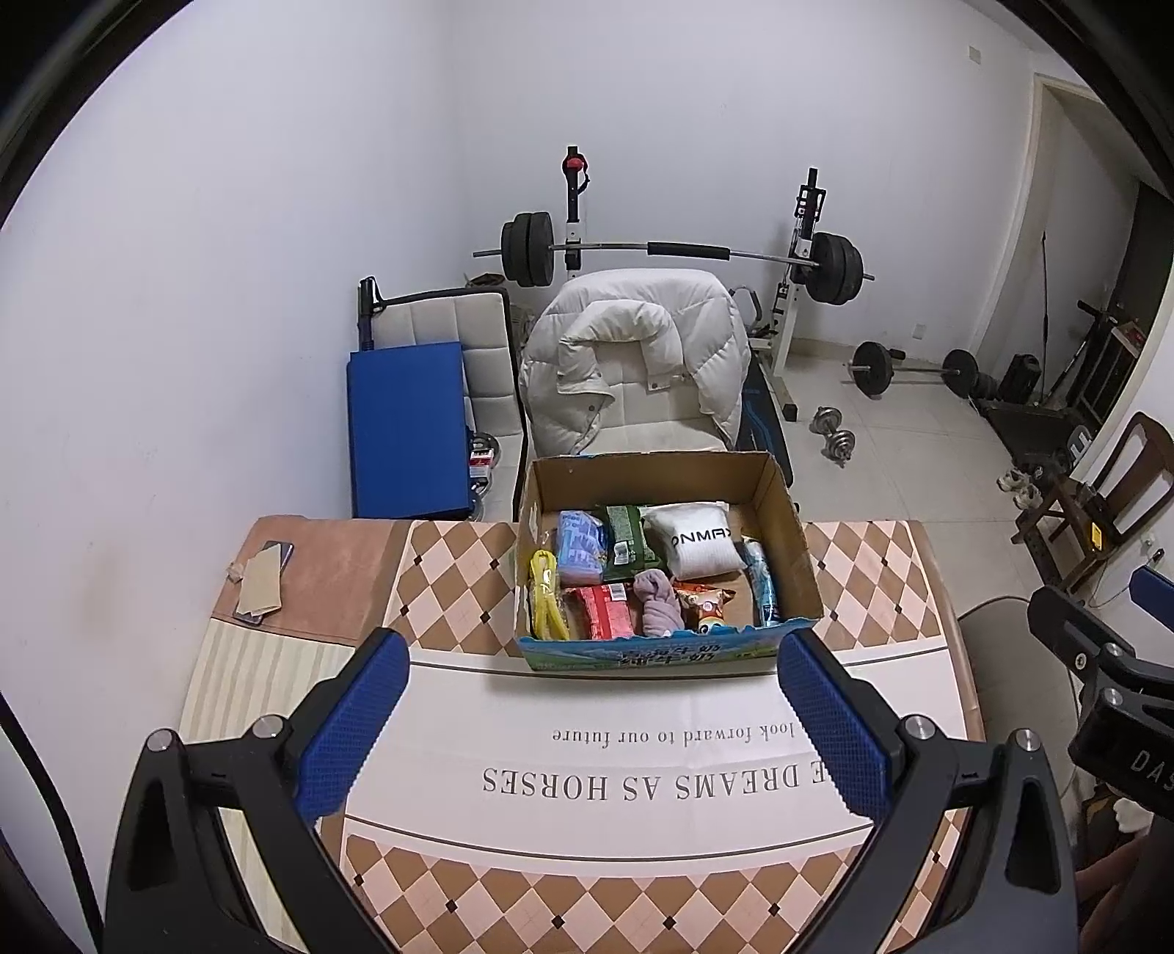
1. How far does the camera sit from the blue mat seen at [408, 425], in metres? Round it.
0.97 m
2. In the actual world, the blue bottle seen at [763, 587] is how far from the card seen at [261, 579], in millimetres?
729 mm
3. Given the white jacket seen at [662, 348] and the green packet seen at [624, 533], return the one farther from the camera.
The white jacket
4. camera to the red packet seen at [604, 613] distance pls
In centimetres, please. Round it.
50 cm
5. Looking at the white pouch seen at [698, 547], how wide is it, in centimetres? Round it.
10 cm
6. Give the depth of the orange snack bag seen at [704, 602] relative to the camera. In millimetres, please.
483 mm
